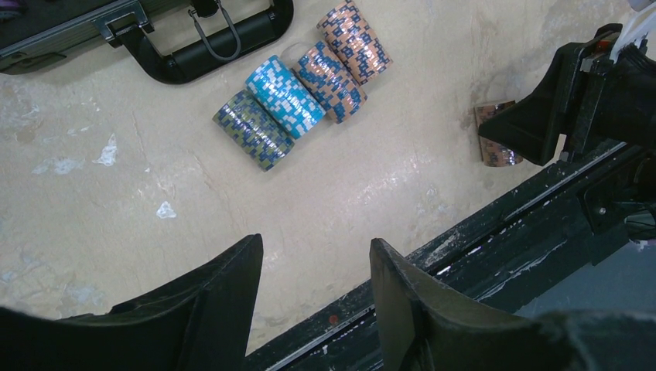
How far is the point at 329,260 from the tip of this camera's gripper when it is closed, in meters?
0.23

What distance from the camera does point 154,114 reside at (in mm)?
301

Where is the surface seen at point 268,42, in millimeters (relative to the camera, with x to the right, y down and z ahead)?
(-58, -131, 300)

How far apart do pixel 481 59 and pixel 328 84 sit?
7.49 inches

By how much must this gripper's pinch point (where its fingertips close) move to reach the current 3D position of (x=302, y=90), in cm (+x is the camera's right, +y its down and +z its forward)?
(-2.0, -11.0, 14.6)

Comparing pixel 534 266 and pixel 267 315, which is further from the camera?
pixel 534 266

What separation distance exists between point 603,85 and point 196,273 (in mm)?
297

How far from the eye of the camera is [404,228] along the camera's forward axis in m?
0.38

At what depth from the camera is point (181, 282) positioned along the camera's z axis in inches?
3.56

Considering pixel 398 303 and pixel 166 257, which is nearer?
pixel 398 303

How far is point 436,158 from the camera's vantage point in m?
0.38

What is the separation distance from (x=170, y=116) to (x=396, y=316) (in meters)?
0.29

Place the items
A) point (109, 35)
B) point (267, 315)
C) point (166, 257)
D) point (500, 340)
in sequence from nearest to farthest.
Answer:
point (500, 340) → point (109, 35) → point (166, 257) → point (267, 315)

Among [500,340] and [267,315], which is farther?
[267,315]

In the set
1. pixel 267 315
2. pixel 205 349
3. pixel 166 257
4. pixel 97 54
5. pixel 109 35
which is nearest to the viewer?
pixel 205 349

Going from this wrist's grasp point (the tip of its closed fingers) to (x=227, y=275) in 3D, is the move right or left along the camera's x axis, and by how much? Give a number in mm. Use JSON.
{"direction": "left", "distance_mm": 23}

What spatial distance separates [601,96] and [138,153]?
1.265 ft

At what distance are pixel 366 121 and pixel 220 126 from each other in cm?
14.6

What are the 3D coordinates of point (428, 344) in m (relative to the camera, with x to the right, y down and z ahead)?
(0.018, 0.030, 0.063)

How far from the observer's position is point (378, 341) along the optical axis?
15.60 inches

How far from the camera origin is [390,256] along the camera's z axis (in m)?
0.11

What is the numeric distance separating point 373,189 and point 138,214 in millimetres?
234

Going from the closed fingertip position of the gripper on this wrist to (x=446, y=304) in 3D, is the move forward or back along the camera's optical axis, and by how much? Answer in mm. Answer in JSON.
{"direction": "back", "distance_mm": 74}

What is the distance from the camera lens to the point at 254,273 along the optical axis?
0.432 ft

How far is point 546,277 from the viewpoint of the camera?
43.5cm

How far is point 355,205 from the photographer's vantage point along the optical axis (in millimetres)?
363

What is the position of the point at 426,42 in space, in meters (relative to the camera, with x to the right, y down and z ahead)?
(0.099, -0.152, 0.349)
